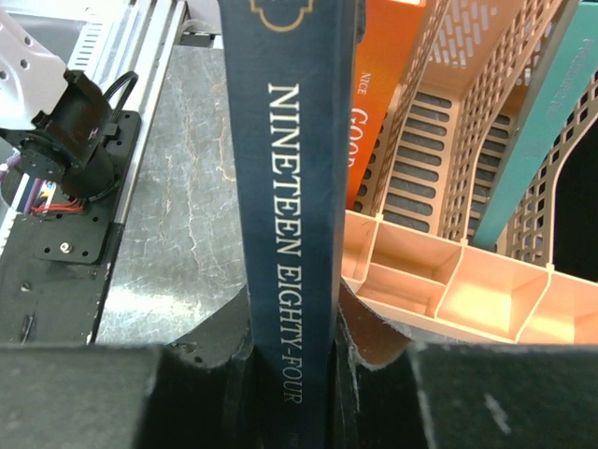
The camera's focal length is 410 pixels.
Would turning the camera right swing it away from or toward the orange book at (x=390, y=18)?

toward

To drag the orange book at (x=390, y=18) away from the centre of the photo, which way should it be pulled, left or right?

right

